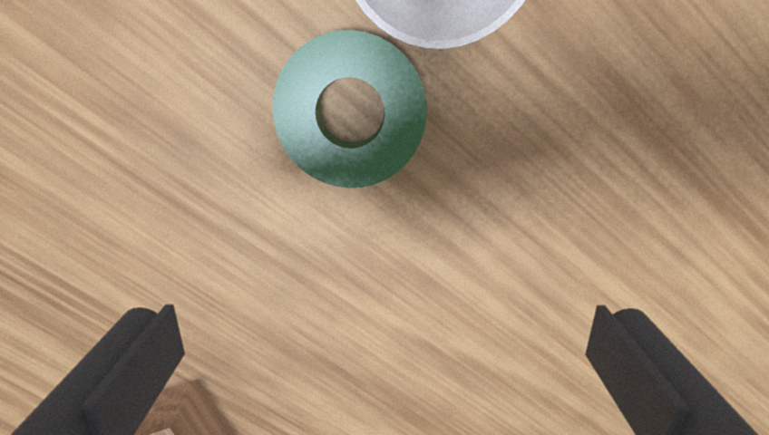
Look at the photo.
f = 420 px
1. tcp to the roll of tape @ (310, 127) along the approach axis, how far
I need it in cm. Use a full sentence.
In the pointing direction, the distance still to close between the jaws and the roll of tape @ (310, 127) is 11.3 cm.
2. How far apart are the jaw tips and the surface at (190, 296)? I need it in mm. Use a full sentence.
The Euclidean distance from the gripper fingertips to the surface at (190, 296) is 183 mm.
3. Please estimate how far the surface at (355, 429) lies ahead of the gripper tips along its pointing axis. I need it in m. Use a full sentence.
In the gripper's forward direction, the gap from the tips to the surface at (355, 429) measures 0.119 m.
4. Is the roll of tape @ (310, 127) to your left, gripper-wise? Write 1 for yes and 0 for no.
1
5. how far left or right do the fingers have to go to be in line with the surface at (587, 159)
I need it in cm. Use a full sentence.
For the fingers to line up with the surface at (587, 159), the hand should shift 10.6 cm right.
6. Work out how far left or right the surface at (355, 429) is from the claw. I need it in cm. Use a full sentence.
In the left-right direction, the surface at (355, 429) is displaced from the claw by 2.0 cm left.
